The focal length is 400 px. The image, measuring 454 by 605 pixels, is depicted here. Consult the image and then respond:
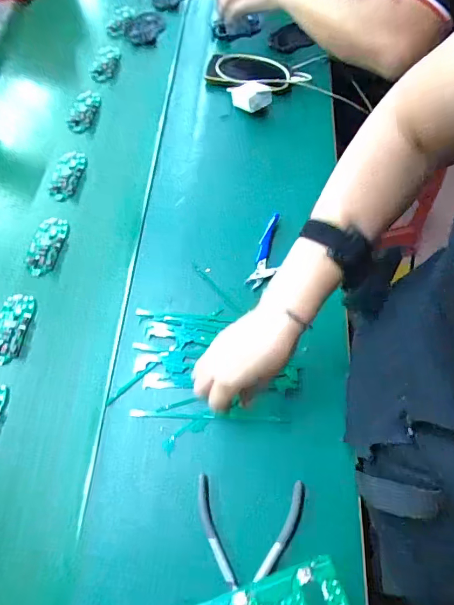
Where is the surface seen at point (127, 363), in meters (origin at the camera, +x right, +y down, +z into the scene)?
(-0.127, 0.078, 0.515)

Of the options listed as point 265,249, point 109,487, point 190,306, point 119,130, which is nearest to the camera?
point 109,487

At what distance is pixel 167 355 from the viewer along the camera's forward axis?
51.7cm

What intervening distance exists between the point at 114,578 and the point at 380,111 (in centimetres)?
52.1

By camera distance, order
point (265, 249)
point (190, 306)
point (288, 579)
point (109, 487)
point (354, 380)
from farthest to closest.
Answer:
point (265, 249), point (190, 306), point (109, 487), point (354, 380), point (288, 579)

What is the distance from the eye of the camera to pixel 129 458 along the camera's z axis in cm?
46.7

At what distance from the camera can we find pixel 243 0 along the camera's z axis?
0.721 meters

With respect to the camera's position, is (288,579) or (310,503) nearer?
(288,579)

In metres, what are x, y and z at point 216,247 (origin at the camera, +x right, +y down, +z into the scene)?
(-0.018, -0.093, 0.679)

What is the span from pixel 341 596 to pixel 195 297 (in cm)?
36.8

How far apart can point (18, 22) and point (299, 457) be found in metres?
1.018

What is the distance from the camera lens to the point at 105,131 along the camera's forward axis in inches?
27.76

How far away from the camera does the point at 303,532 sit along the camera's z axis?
1.474ft

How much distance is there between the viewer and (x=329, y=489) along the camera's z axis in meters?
0.477

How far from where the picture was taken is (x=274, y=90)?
0.705 meters

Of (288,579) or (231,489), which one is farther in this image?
(231,489)

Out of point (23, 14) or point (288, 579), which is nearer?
point (288, 579)

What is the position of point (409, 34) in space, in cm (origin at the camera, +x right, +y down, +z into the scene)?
(26.9, -39.6, 59.6)

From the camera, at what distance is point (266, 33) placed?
0.758 m

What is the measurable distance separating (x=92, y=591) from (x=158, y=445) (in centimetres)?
15.2

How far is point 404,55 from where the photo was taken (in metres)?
0.643

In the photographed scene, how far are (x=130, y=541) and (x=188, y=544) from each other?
0.063 metres

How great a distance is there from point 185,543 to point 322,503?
162 millimetres
